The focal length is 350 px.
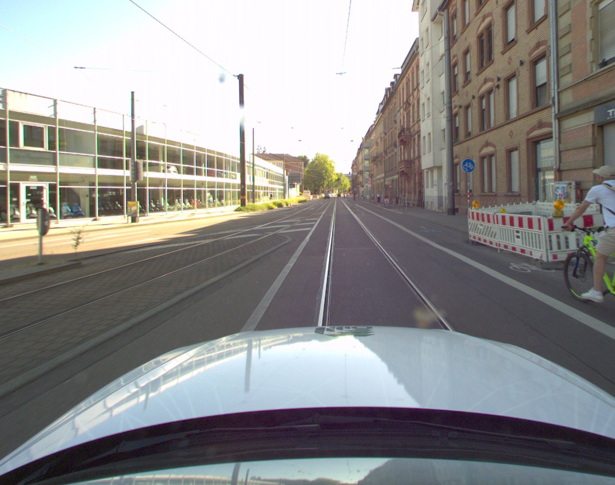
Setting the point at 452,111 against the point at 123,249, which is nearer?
the point at 123,249

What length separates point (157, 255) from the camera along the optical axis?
30.9 ft

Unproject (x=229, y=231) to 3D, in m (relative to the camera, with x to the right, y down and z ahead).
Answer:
(-3.07, -0.51, 14.85)

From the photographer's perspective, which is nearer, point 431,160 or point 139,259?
point 139,259

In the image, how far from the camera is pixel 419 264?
7.38m

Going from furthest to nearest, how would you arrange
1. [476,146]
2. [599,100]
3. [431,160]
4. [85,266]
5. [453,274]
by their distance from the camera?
[431,160] → [476,146] → [599,100] → [85,266] → [453,274]

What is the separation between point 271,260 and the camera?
8.25 meters

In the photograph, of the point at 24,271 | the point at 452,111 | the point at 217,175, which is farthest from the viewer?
the point at 217,175

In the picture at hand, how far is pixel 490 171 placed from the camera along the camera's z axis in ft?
57.1

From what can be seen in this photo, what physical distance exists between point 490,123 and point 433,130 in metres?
8.27

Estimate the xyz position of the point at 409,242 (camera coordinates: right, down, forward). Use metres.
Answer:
(3.16, -0.01, 10.69)

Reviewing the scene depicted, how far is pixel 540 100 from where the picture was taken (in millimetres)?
12710

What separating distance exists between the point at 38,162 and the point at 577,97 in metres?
25.8

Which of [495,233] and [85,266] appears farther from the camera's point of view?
[495,233]

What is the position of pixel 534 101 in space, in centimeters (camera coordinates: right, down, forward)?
(914, -553, 1282)

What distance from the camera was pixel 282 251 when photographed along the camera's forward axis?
366 inches

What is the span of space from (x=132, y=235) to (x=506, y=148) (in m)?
16.8

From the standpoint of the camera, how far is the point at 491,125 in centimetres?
1699

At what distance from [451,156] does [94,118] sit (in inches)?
893

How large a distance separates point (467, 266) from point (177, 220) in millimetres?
20786

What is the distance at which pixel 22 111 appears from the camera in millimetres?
19701

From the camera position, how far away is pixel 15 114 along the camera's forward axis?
20511 millimetres

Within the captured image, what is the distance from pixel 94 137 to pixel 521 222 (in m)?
24.7
